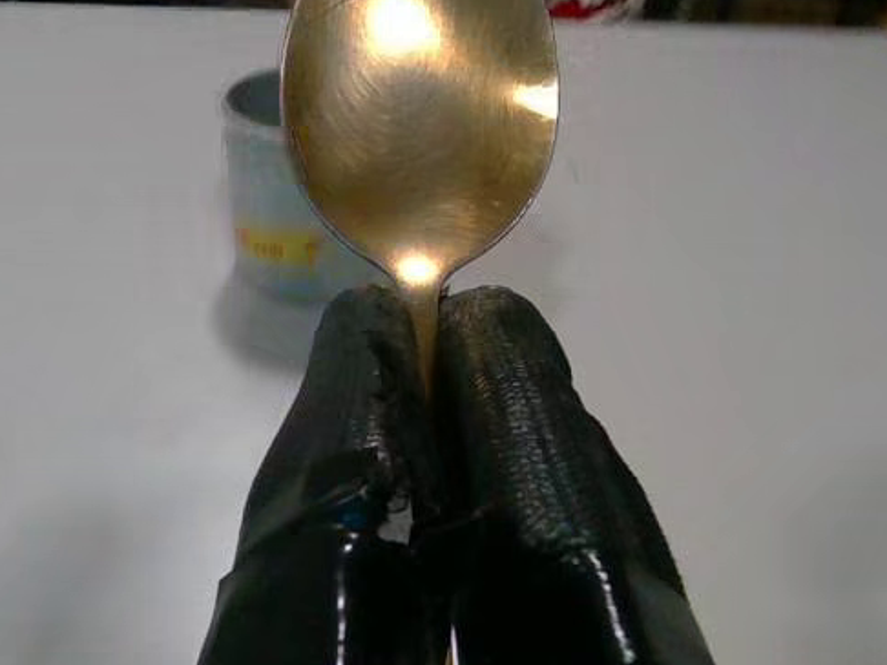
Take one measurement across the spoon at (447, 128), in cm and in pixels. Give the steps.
Actual size ≈ 4.6 cm
Edges: (286, 37), (540, 181)
Size in pixels = √((540 - 286)² + (181 - 37)²) = 292 px
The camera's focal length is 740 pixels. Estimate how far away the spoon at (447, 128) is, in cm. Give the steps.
Depth = focal length · actual size / size in pixels = 740 · 4.6 / 292 = 11.7 cm
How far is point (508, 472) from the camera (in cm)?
6.5
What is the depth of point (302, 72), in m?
0.115
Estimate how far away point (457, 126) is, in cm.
11.6
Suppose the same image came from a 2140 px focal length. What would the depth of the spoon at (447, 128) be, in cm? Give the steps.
Depth = focal length · actual size / size in pixels = 2140 · 4.6 / 292 = 33.7 cm
